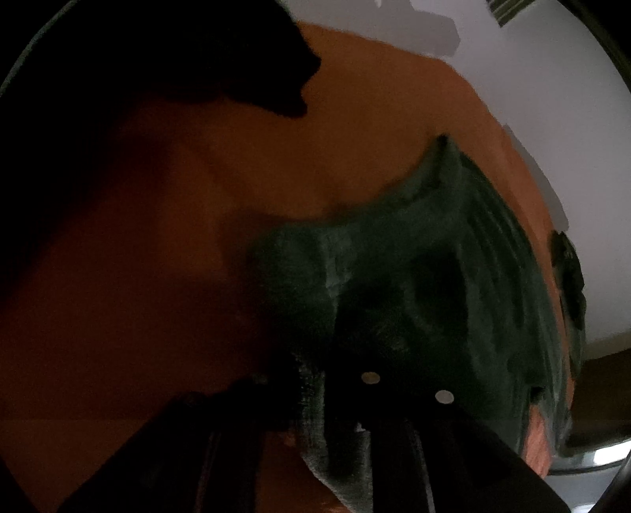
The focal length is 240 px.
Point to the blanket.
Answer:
(157, 256)

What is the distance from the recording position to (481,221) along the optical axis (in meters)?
0.248

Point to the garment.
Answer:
[414, 284]
